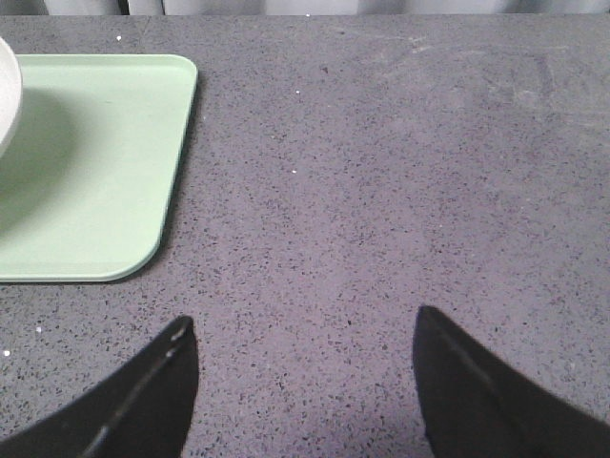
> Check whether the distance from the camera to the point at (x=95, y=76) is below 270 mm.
No.
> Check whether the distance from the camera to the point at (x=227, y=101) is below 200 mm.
No.
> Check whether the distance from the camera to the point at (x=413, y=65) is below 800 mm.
Yes.
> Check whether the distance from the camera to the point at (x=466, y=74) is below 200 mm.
No.
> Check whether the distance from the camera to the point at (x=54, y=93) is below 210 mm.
No.
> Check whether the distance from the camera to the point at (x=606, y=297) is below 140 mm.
No.
